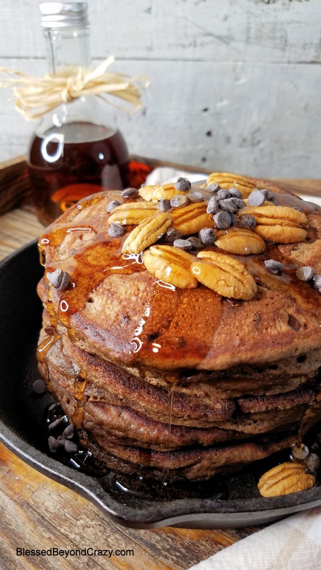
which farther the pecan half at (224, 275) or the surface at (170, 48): The surface at (170, 48)
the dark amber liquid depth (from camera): 503 millimetres
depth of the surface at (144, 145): 678 millimetres
